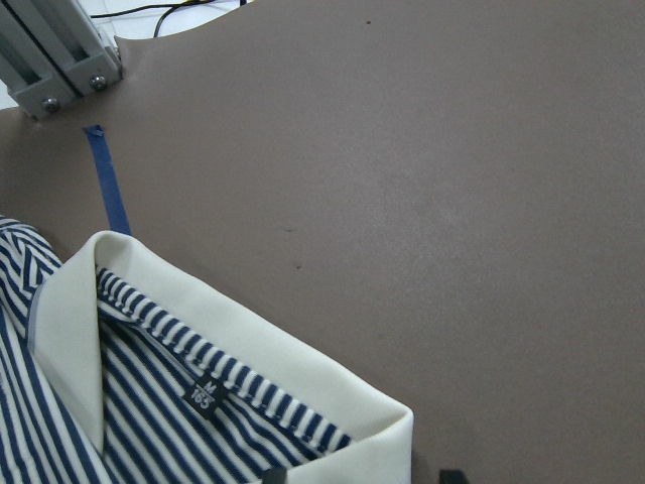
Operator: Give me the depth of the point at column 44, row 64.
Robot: The point at column 44, row 64 sits about 28.0 centimetres away.
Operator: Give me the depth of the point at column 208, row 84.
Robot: The point at column 208, row 84 sits about 29.8 centimetres away.
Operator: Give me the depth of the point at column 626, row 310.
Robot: The point at column 626, row 310 sits about 18.1 centimetres away.
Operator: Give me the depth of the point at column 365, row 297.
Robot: The point at column 365, row 297 sits about 20.4 centimetres away.
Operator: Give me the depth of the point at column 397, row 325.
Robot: The point at column 397, row 325 sits about 19.5 centimetres away.
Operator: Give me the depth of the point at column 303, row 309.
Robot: The point at column 303, row 309 sits about 20.7 centimetres away.
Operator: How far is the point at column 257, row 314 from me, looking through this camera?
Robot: 21.1 centimetres or so.
